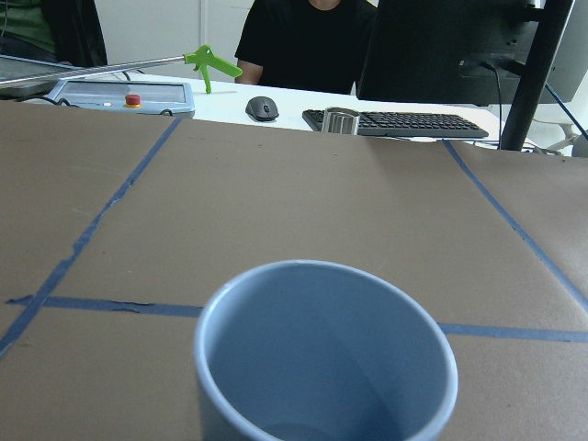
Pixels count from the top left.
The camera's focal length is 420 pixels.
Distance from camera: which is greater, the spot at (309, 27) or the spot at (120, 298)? The spot at (309, 27)
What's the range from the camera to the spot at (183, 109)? 897 millimeters
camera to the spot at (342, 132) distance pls 669 millimeters
